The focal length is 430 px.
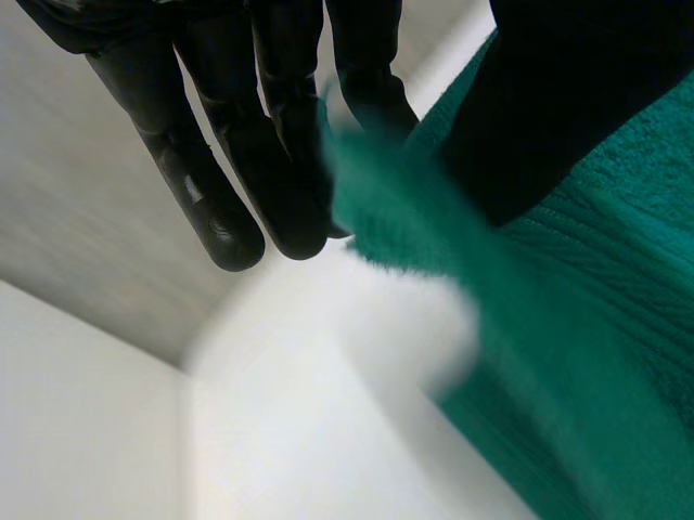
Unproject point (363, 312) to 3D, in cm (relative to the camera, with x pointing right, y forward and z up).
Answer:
(1.3, 36.5, -4.2)

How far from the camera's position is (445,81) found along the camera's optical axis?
1.628 feet

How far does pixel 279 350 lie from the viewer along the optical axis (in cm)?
42.6

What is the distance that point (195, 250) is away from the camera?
2.026 feet

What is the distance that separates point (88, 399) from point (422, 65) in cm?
57.0

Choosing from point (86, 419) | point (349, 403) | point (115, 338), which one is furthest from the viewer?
point (115, 338)

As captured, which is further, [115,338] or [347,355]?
[115,338]

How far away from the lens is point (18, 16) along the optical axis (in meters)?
0.455

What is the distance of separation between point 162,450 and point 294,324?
0.664ft

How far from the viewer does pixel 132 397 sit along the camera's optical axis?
498 mm

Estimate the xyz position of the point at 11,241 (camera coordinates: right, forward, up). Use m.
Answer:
(-0.421, 0.527, 0.028)

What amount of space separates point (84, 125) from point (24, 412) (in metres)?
0.330

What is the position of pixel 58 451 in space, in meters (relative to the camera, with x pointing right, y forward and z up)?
(-0.257, 0.374, -0.167)

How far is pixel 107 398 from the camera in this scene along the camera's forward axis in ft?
1.537

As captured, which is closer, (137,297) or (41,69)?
(41,69)

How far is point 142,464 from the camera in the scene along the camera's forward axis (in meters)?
0.423

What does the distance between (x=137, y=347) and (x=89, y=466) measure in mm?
230

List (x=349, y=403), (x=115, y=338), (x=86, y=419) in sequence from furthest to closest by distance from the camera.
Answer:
1. (x=115, y=338)
2. (x=86, y=419)
3. (x=349, y=403)

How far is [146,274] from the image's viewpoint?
603 millimetres

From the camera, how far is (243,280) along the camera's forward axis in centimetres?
56.6

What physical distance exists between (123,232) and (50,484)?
324 millimetres

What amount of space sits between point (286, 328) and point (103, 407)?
219mm
